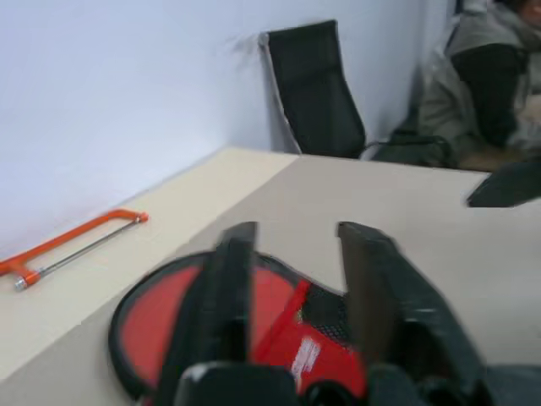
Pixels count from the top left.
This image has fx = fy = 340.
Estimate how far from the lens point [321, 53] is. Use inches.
About 35.4 in.
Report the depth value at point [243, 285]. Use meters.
About 0.068 m.
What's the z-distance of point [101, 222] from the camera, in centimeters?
About 51.3 cm.
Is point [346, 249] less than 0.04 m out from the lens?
Nope.
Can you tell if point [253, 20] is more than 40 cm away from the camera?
Yep.
